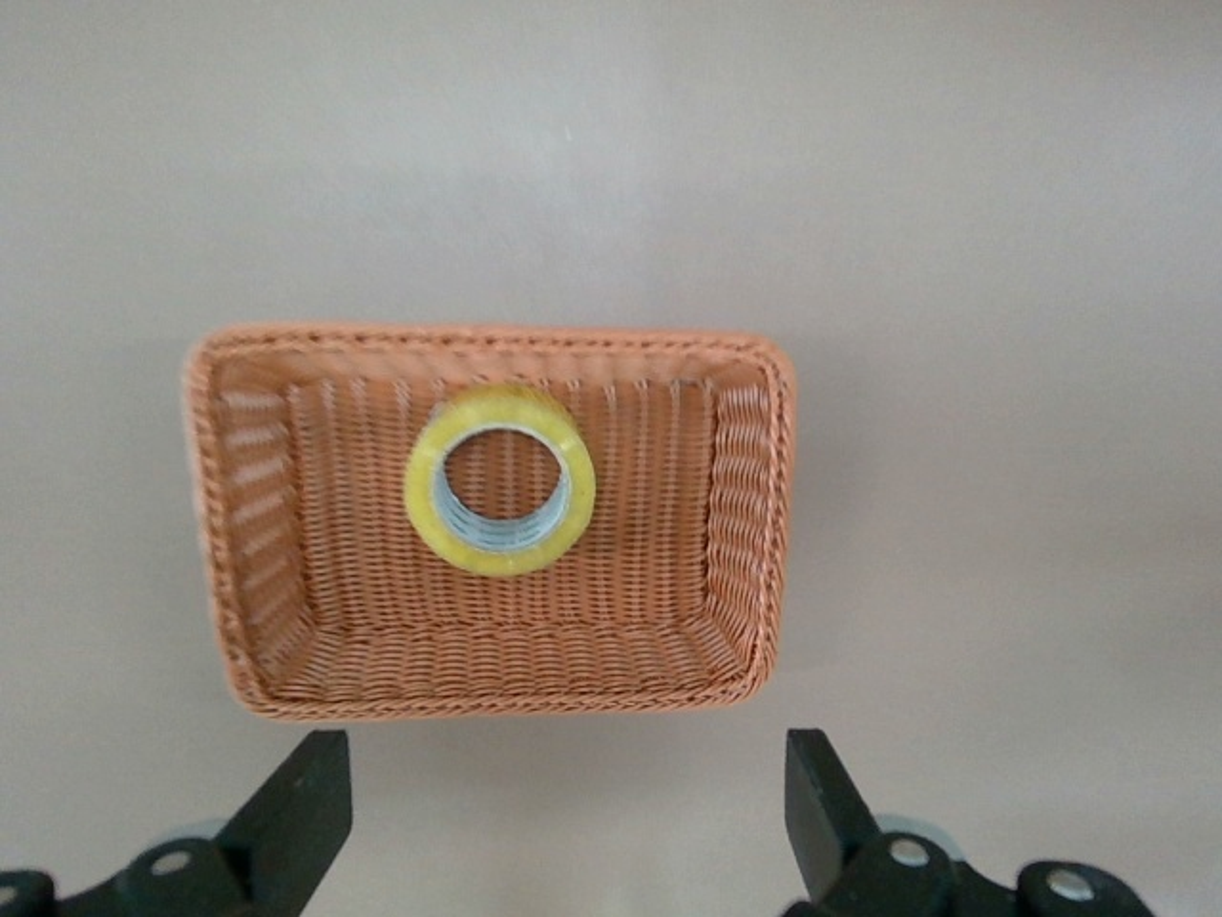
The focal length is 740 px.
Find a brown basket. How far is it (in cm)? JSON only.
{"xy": [346, 621], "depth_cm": 50.4}
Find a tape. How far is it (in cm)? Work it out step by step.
Location: (485, 545)
Opposite edges: (405, 480), (594, 480)
Size in pixels = 594 - 405 = 189 px
Real size: about 11.0 cm
Distance = focal length * real size / size in pixels = 740 * 11.0 / 189 = 43.1 cm
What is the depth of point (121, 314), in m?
0.441
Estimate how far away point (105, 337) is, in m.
0.444
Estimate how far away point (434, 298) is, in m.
0.460
